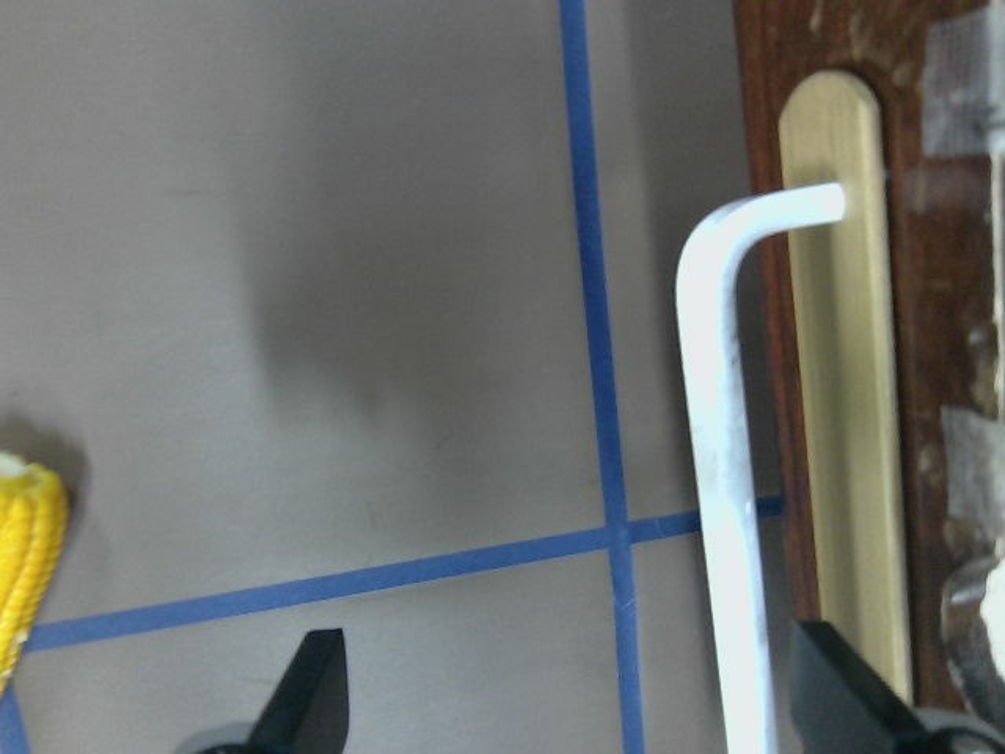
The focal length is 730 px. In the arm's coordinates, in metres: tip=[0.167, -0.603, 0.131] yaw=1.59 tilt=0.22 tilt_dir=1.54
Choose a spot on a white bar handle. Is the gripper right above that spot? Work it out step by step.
White bar handle: at (724, 236)
Going straight down, the gripper lands at: (466, 484)
Gap right in the image ≈ 0.030 m
Gap up in the image ≈ 0.086 m
Image right, in the arm's axes = (cos(yaw), sin(yaw)) = (cos(1.59), sin(1.59)) = (-0.019, 1.000)
Image up, in the arm's axes = (-sin(yaw), cos(yaw)) = (-1.000, -0.019)
Move = gap right × image right + gap up × image up = 0.030 × (-0.019, 1.000) + 0.086 × (-1.000, -0.019) = (-0.087, 0.028) m
New position = tip + move = (0.167, -0.603) + (-0.087, 0.028) = (0.080, -0.575) m
Length of the move = √((-0.087)² + 0.028²) = 0.091 m
Lined up (within 0.02 m)? 0.091 ≥ 0.02, so no
